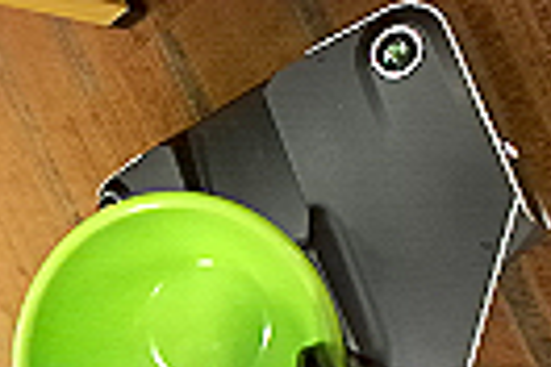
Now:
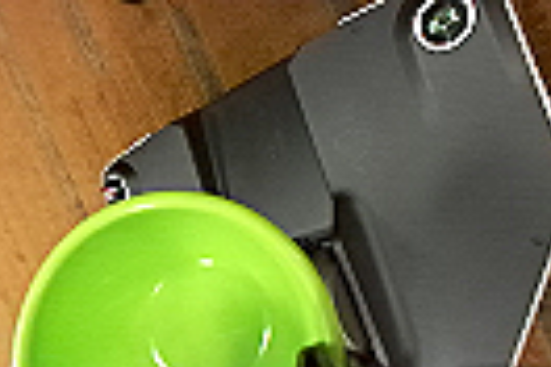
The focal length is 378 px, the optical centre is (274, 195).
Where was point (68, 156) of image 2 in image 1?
[66, 172]
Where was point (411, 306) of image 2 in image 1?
[380, 307]
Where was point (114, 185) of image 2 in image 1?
[110, 202]
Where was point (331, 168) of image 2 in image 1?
[306, 182]
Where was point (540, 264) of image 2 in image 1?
[489, 267]
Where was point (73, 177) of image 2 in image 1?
[71, 193]
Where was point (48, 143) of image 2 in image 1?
[46, 160]
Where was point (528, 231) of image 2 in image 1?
[478, 236]
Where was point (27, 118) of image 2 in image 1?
[25, 137]
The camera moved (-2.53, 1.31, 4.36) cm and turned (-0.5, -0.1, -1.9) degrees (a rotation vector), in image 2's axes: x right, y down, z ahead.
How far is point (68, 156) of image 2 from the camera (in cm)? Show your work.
Match in image 1: (66, 172)
Lens distortion: small
Corrected for the turn = (66, 172) rotated by (0.5, 0.1, 1.9) degrees = (68, 162)
Parallax in y = 162 - 156 = 6 px, too small to triangulate
Depth ≈ 111.5 cm
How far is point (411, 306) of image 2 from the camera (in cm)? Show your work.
Match in image 1: (380, 307)
Lens distortion: small
Corrected for the turn = (380, 307) rotated by (0.5, 0.1, 1.9) degrees = (377, 307)
Parallax in x = 377 - 411 = -34 px
Pixels from centre = 377 - 274 = 103 px
Depth = (focal length × move right - pixels from centre × move ahead) / parallax = (378 × (-2.53) - 103 × 4.36) / (-34) = (-956.34 - 449.08) / (-34) = -1405.42 / (-34) = 41.3 cm
